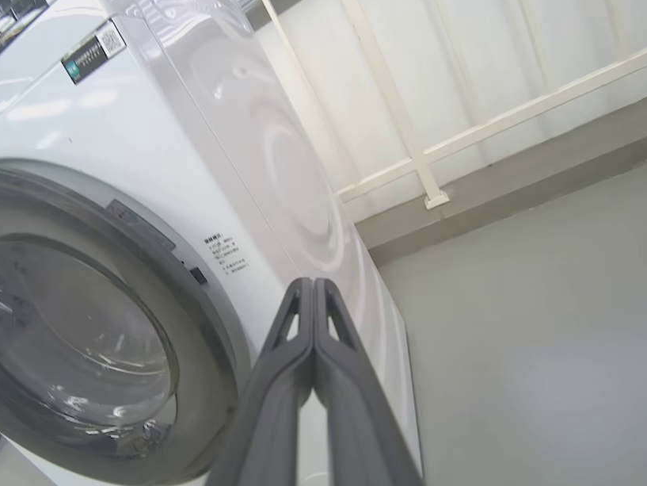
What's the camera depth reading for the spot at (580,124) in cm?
113.0
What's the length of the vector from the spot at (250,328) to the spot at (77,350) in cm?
32.7
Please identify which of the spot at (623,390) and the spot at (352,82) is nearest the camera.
spot at (623,390)
